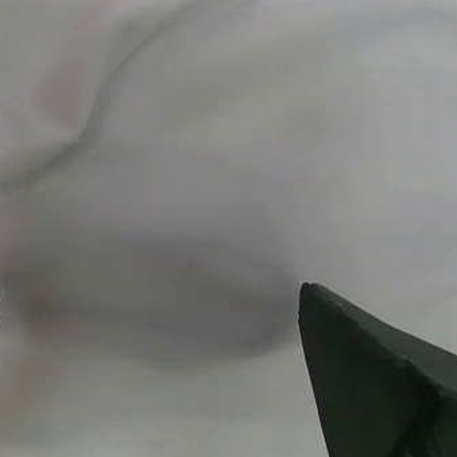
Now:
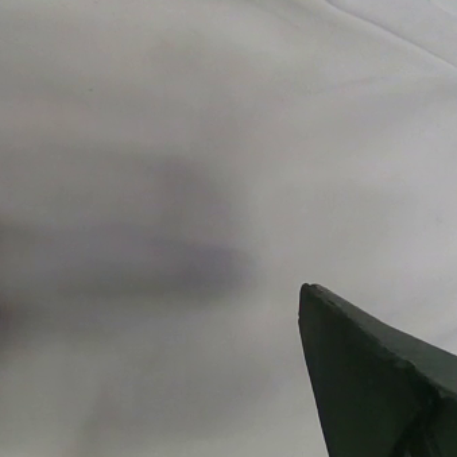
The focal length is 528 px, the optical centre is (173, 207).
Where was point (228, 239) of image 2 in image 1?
[242, 131]
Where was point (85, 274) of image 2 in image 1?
[89, 158]
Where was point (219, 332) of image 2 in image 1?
[231, 235]
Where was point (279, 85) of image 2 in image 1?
out of view
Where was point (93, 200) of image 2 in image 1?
[97, 80]
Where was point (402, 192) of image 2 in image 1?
[452, 88]
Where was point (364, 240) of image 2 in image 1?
[404, 143]
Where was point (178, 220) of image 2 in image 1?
[186, 106]
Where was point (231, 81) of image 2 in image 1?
out of view
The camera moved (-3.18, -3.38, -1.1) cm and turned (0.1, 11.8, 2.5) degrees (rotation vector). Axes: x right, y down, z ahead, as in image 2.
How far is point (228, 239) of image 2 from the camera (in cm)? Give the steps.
Match in image 1: (242, 131)
Lens distortion: small
With the camera's turn undone = (242, 131) rotated by (-0.1, -11.8, -2.5) degrees = (129, 132)
Parallax in y = 132 - 239 = -107 px
Pixels from centre = 132 - 207 = -75 px
Depth = (focal length · move down - pixels from centre · move ahead) / parallax = (528 · (-3.38) - (-75) · (-1.1)) / (-107) = (-1784.64 - 82.5) / (-107) = -1867.14 / (-107) = 17.4 cm
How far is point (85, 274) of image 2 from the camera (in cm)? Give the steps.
Match in image 1: (89, 158)
Lens distortion: small
With the camera's turn undone = (89, 158) rotated by (-0.1, -11.8, -2.5) degrees = (-30, 163)
Parallax in x = -30 - 85 = -115 px
Pixels from centre = -30 - 173 = -203 px
Depth = (focal length · move right - pixels from centre · move ahead) / parallax = (528 · (-3.18) - (-203) · (-1.1)) / (-115) = (-1679.04 - 223.3) / (-115) = -1902.34 / (-115) = 16.5 cm
